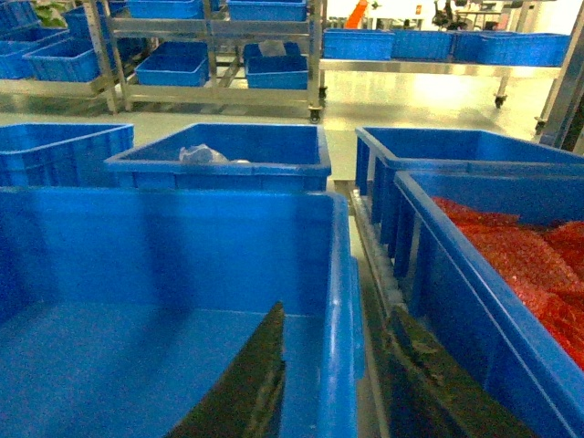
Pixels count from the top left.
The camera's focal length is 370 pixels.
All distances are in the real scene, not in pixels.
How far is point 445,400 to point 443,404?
~1 mm.
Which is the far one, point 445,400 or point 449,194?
Point 449,194.
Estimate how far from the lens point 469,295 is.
~305 mm.
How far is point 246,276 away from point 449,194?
~332 mm.
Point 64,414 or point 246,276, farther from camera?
Point 246,276.
